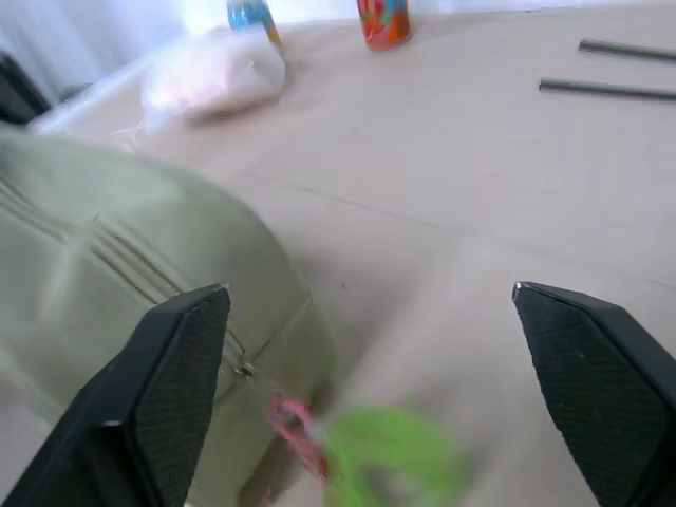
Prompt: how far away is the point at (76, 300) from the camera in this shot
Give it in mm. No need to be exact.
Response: 122 mm.

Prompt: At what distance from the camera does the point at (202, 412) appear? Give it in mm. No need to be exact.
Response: 80 mm.

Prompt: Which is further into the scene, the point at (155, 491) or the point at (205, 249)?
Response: The point at (205, 249).

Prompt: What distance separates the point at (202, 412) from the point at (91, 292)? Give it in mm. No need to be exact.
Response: 67 mm.

